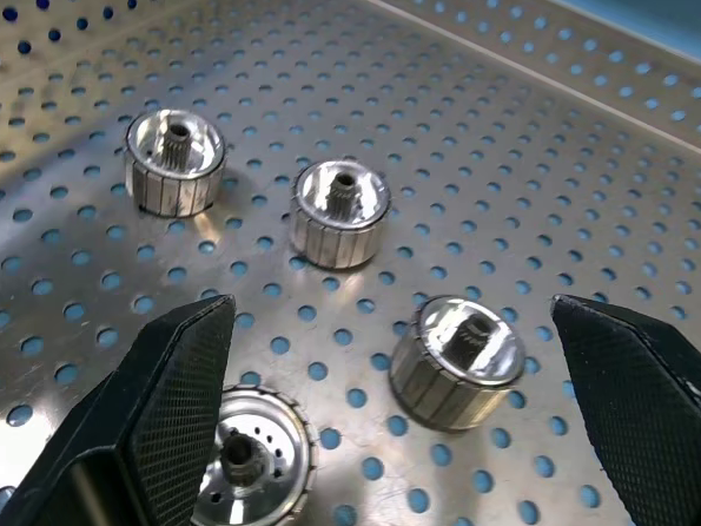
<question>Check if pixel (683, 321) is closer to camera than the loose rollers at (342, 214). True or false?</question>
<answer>False.</answer>
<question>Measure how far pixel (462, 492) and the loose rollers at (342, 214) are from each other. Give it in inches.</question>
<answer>3.8 inches.</answer>
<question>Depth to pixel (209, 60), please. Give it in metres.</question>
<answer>0.238 metres.</answer>
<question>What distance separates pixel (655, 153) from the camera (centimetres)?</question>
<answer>26.1 centimetres.</answer>
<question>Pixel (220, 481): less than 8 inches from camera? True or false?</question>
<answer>True.</answer>
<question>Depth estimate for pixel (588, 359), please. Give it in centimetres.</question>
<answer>8.8 centimetres.</answer>
